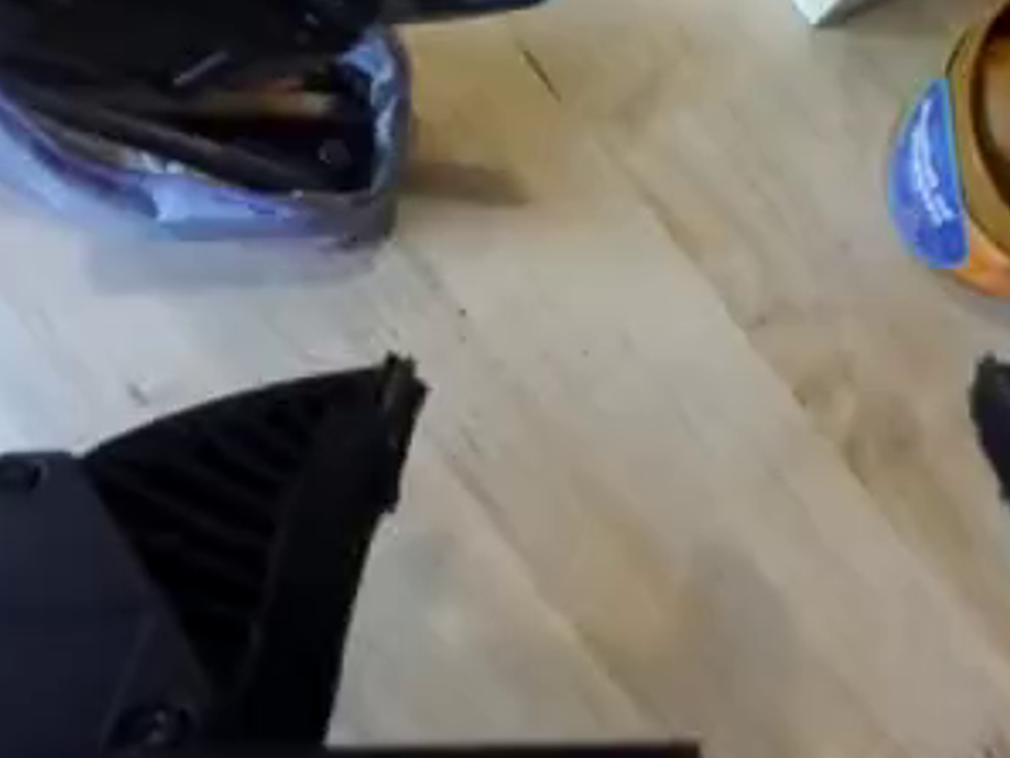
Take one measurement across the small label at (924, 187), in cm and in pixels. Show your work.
True size ≈ 6.9 cm
Endpoints: (914, 110), (934, 261)
Apparent size = √((934 - 914)² + (261 - 110)²) = 152 px
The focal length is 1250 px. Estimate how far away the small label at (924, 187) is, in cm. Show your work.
Distance from the camera = focal length · true size / apparent size = 1250 · 6.9 / 152 = 56.7 cm
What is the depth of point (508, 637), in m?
0.503
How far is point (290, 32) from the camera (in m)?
0.315
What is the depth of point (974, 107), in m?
0.501
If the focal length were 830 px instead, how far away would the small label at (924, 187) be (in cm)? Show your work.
Distance from the camera = focal length · true size / apparent size = 830 · 6.9 / 152 = 37.7 cm
